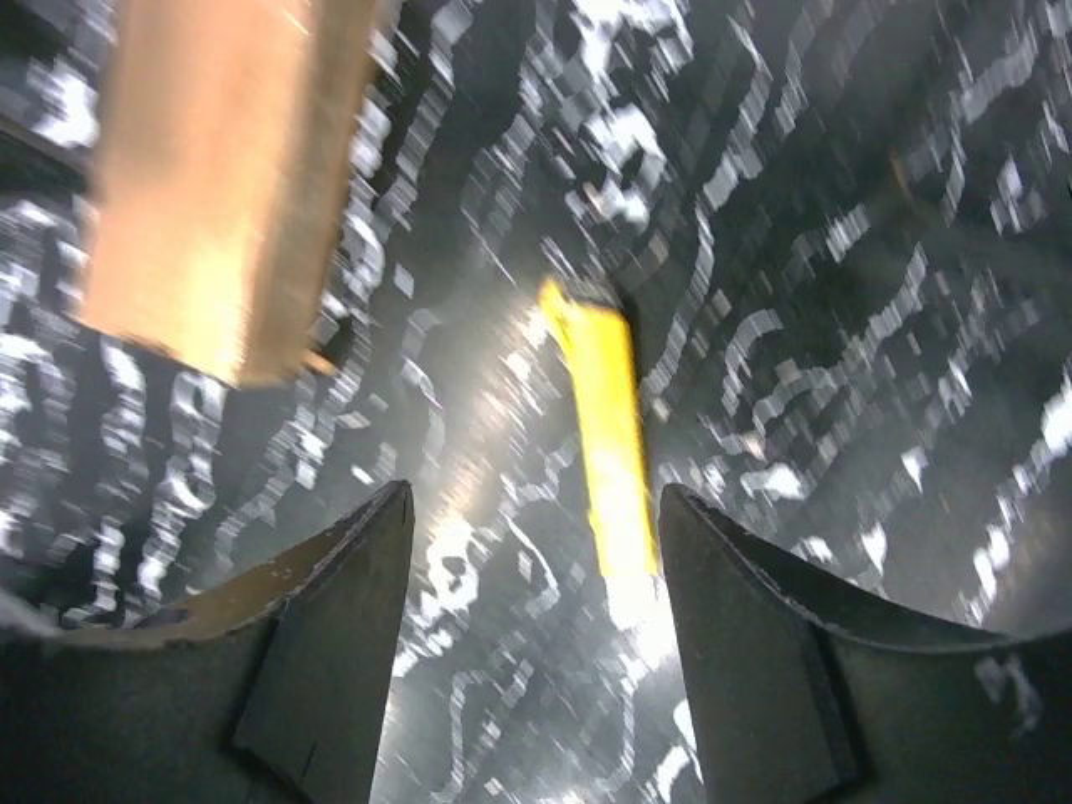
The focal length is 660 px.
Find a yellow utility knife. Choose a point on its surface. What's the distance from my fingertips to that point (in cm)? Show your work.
Where the fingertips would meet: pixel (534, 494), depth ≈ 14.9 cm
Yellow utility knife: pixel (582, 309), depth ≈ 26.8 cm
Ahead = object depth - fingertip depth = 26.8 - 14.9 = 11.9 cm
Right of the fingertips ≈ 1.8 cm
Down from the fingertips ≈ -6.0 cm
Distance = sqrt(ahead^2 + right^2 + down^2) = sqrt(11.9^2 + 1.8^2 + (-6.0)^2) = 13.4 cm
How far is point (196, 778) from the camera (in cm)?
5.9
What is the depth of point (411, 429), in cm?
30.7
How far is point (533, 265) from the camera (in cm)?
28.0
